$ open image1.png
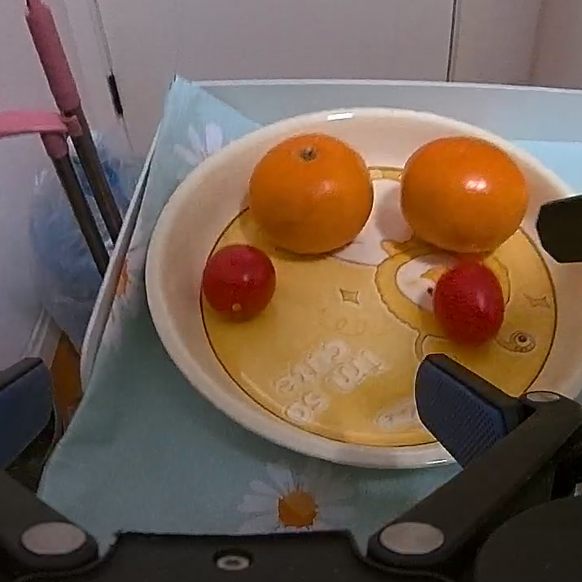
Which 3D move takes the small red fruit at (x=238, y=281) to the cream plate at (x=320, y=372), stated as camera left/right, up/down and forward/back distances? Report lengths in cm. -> right by 3.3; down by 3.7; back by 1.0
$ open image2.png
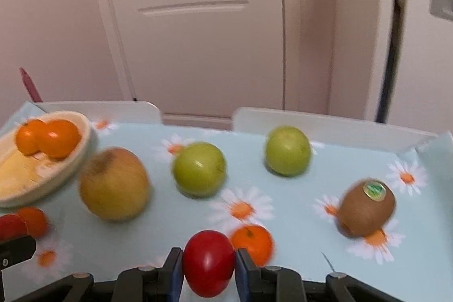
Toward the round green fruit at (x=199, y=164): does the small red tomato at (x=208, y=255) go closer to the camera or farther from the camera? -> farther
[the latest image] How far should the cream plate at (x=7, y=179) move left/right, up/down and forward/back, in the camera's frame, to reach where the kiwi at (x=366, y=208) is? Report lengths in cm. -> right by 43.6; down by 2.8; back by 13.7
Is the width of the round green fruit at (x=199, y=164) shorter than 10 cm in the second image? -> yes
